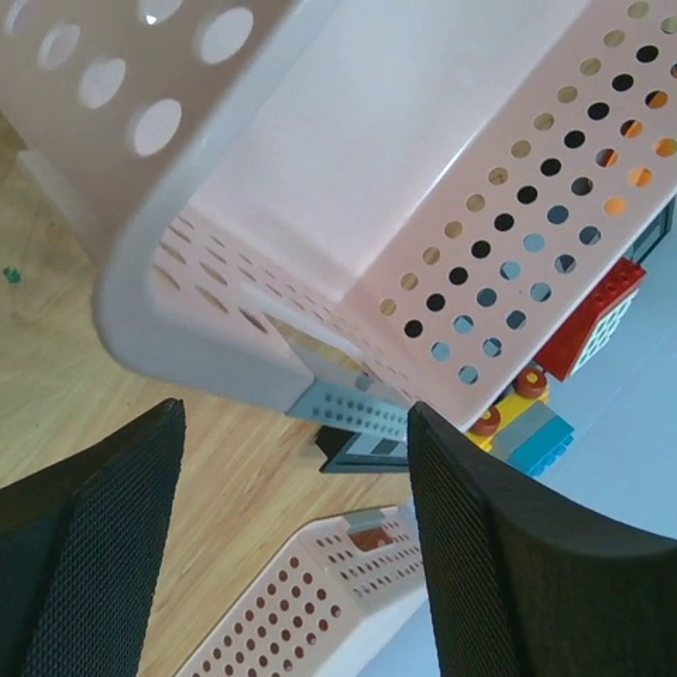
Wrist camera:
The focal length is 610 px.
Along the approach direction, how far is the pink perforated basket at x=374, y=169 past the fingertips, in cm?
12.5 cm.

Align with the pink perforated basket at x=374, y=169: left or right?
Right.

